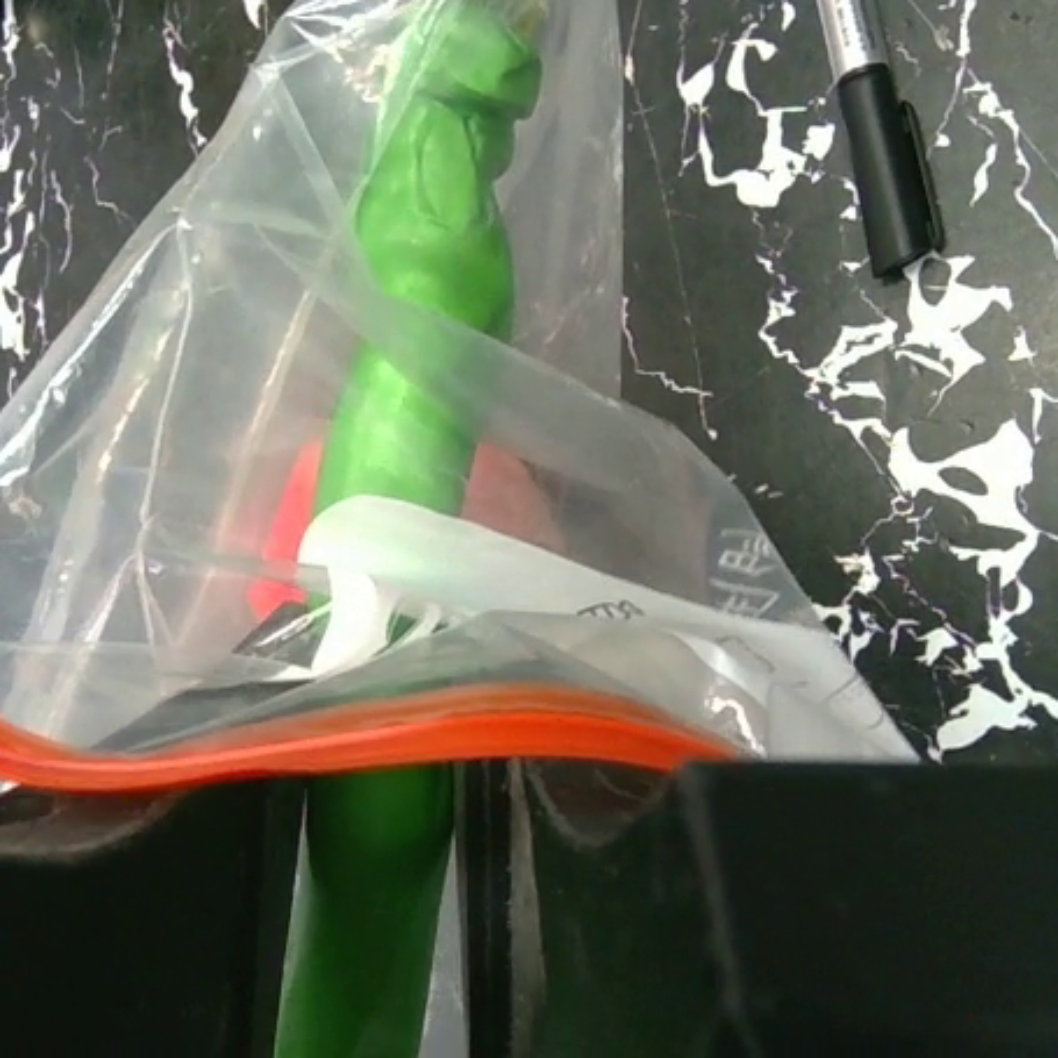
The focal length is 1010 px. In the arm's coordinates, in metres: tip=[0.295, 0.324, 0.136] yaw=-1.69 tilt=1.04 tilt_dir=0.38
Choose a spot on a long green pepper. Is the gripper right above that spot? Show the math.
Long green pepper: at (431, 294)
Spot straight below the gripper: (699, 573)
Offset right in the picture: about 0.019 m, after correcting for the viewing angle (in raw pixels, the point is left of the landing spot)
Offset up in the picture: about 0.045 m
Picture right, in the arm's axes = (cos(yaw), sin(yaw)) = (cos(-1.69), sin(-1.69)) = (-0.119, -0.993)
Picture up, in the arm's axes = (-sin(yaw), cos(yaw)) = (0.993, -0.119)
Move = offset right * picture right + offset up * picture up = 0.019 * (-0.119, -0.993) + 0.045 * (0.993, -0.119) = (0.042, -0.024) m
New position = tip + move = (0.295, 0.324) + (0.042, -0.024) = (0.337, 0.300) m
Distance to move = sqrt(0.042^2 + (-0.024)^2) = 0.048 m
Lined up (within 0.02 m)? 0.048 >= 0.02, so no
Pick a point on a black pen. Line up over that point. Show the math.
Black pen: at (877, 129)
Spot straight below the gripper: (699, 573)
Offset right in the picture: about 0.040 m
Offset up in the picture: about 0.096 m
Picture right, in the arm's axes = (cos(yaw), sin(yaw)) = (cos(-1.69), sin(-1.69)) = (-0.119, -0.993)
Picture up, in the arm's axes = (-sin(yaw), cos(yaw)) = (0.993, -0.119)
Move = offset right * picture right + offset up * picture up = 0.040 * (-0.119, -0.993) + 0.096 * (0.993, -0.119) = (0.091, -0.051) m
New position = tip + move = (0.295, 0.324) + (0.091, -0.051) = (0.386, 0.273) m
Distance to move = sqrt(0.091^2 + (-0.051)^2) = 0.104 m
Lined up already (within 0.02 m)? 0.104 >= 0.02, so no
